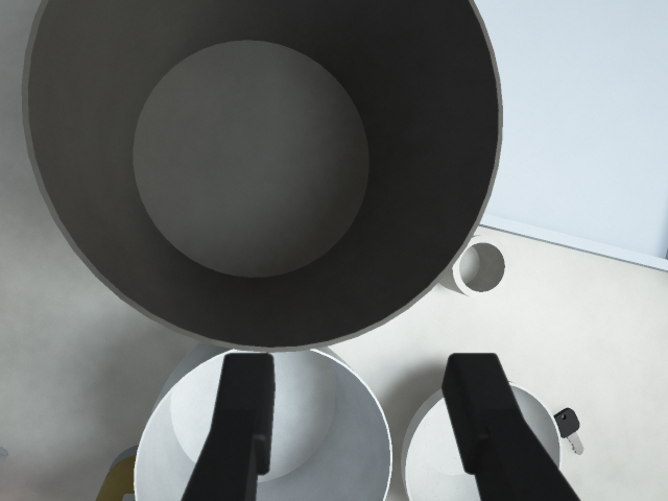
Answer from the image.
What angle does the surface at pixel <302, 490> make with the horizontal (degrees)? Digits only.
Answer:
82
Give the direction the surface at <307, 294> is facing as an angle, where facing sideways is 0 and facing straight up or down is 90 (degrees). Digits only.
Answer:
5
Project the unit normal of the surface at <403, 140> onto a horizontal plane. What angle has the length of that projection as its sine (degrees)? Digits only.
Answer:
84
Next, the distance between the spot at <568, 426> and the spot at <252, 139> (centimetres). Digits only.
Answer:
32.3
